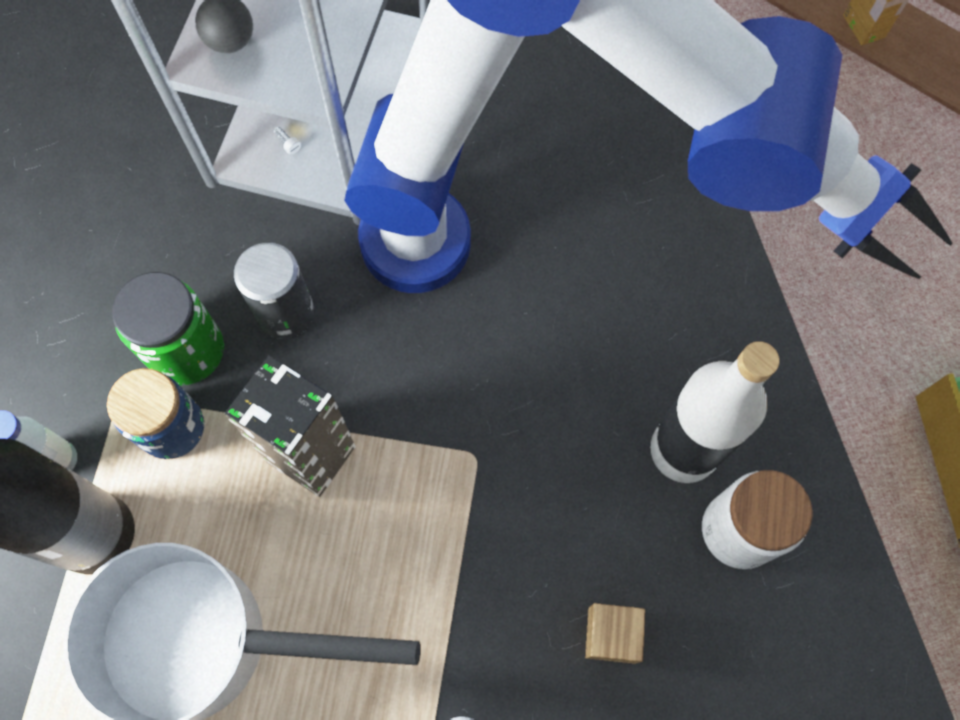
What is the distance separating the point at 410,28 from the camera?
1.246m

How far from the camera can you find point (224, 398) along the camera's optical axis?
3.601 feet

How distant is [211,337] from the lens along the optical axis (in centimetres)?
106.0

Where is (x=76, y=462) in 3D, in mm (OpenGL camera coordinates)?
(-443, -113, -1072)

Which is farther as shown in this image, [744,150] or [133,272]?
[133,272]

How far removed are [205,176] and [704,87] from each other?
2.221 feet

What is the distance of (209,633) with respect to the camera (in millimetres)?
1008

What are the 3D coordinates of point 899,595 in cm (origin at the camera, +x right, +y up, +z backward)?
(44.3, -24.9, -103.1)

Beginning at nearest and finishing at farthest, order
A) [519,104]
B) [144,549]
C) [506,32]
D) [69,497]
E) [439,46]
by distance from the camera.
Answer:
[506,32] < [439,46] < [69,497] < [144,549] < [519,104]

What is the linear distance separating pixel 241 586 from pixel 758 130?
2.125 ft

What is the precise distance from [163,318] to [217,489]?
7.86 inches

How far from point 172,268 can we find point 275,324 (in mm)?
171

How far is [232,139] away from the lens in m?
1.190

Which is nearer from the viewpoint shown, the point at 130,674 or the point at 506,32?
the point at 506,32

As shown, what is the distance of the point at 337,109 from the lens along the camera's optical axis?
94.4 cm

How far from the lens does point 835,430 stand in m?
1.091

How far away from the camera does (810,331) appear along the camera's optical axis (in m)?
2.071
